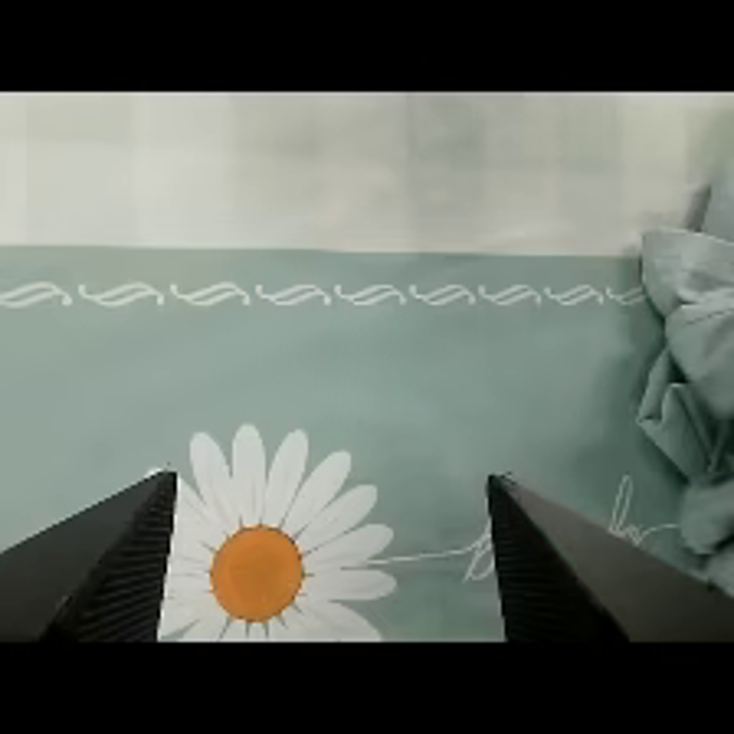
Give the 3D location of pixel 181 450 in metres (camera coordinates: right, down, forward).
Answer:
(-0.062, 0.027, 0.305)

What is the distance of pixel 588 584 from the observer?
3.34 inches

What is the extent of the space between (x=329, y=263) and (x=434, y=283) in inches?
1.92

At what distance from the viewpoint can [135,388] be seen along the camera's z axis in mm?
301

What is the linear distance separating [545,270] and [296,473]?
0.492ft

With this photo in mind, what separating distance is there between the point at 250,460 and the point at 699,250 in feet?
0.82

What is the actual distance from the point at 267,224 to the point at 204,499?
4.46 inches

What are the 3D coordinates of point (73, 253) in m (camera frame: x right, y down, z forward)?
(-0.101, -0.047, 0.296)

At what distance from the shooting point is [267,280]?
320 millimetres

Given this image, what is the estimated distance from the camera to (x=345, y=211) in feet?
1.09

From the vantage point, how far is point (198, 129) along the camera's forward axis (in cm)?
31.3

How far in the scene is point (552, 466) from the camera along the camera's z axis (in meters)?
0.36

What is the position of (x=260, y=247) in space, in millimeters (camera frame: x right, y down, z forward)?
(-33, -54, 319)

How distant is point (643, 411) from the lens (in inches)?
14.90

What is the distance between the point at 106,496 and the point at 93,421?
1.13 inches

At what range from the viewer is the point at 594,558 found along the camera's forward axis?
0.299 feet

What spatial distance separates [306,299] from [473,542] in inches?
5.04

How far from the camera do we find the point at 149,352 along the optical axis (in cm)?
30.3
